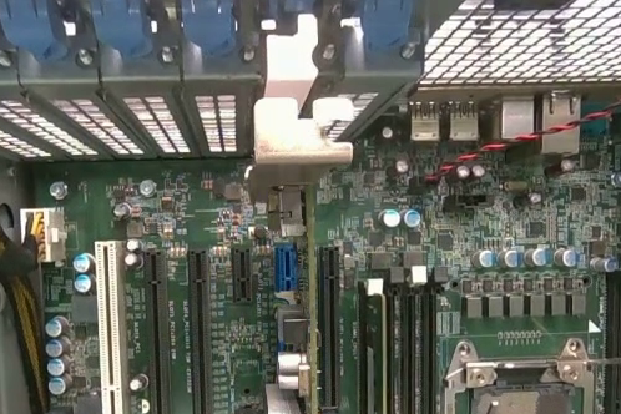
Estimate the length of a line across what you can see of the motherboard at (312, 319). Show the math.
Physical size ≈ 27.5 cm
Edge pixels: (46, 319), (607, 319)
Size in pixels = 607 - 46 = 561 px
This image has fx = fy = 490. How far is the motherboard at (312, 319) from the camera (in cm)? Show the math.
Depth = focal length * physical size / size in pixels = 490 * 27.5 / 561 = 24.0 cm
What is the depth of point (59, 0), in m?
0.114
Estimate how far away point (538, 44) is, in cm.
15.8
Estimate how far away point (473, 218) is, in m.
0.237
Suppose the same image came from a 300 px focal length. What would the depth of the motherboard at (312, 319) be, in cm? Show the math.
Depth = focal length * physical size / size in pixels = 300 * 27.5 / 561 = 14.7 cm
